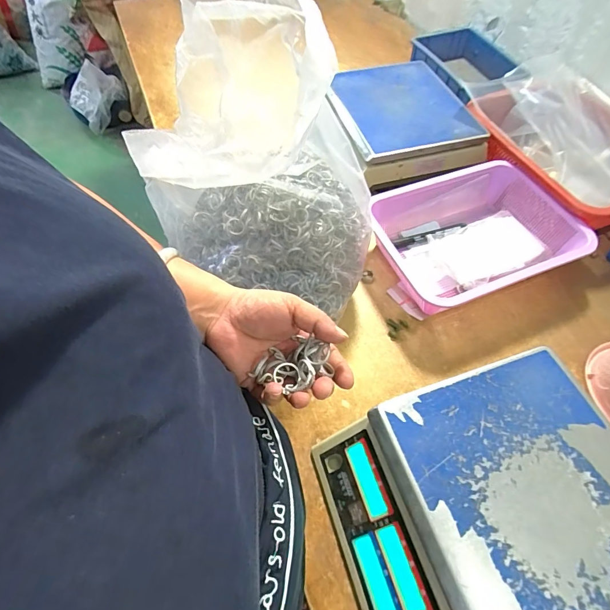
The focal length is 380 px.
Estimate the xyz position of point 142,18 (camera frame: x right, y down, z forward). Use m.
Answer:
(-0.471, -0.832, 1.094)

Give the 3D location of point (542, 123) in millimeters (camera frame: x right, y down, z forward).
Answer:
(430, -328, 669)

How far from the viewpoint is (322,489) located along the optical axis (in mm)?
442

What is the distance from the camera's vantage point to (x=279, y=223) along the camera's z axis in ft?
1.517

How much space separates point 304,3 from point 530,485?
19.32 inches

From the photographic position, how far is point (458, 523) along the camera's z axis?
1.125 ft

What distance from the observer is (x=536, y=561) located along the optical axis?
0.324 metres

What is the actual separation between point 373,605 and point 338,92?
788mm

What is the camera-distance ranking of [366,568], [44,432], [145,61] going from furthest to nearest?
[145,61] > [366,568] > [44,432]

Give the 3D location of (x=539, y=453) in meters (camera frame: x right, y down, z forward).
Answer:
(0.230, 0.146, 0.372)

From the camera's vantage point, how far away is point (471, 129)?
65.8cm

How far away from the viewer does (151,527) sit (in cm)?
12.2

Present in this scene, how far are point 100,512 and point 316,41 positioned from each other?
0.357 meters

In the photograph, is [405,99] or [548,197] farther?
[405,99]

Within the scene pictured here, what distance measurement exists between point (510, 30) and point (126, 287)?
1.106 m

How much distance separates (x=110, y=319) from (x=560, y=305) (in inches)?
25.12

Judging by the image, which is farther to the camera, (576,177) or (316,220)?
(576,177)

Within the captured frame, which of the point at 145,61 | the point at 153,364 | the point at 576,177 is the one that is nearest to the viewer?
the point at 153,364

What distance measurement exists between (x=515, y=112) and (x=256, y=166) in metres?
0.598

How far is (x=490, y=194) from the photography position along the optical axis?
677 mm

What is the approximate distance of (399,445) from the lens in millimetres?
377

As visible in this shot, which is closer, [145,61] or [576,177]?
[576,177]

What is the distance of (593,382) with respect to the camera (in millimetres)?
504
